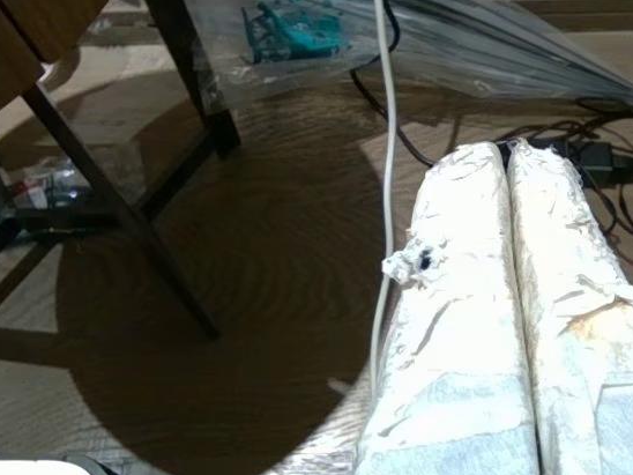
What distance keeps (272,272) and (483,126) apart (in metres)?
0.303

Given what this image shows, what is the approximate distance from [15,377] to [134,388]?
118 mm

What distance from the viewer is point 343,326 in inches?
30.31

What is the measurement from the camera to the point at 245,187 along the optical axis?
0.863 m

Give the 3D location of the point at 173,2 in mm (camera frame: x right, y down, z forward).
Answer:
(-126, -213, 695)

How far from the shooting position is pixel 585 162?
2.688 feet

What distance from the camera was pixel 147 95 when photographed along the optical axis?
3.077 feet

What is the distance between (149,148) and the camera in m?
0.900

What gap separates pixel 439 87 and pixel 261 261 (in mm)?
309

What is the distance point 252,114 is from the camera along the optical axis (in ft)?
2.984

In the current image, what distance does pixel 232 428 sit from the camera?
739mm

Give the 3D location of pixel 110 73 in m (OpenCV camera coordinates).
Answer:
(-0.248, -0.203, 0.960)

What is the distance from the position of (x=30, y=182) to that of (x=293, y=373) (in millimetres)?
366

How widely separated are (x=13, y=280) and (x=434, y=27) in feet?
1.731

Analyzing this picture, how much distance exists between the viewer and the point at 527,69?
0.844 m

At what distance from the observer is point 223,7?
0.803 meters

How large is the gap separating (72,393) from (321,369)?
9.52 inches

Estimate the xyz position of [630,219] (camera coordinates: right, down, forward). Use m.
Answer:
(0.353, -0.021, 0.795)
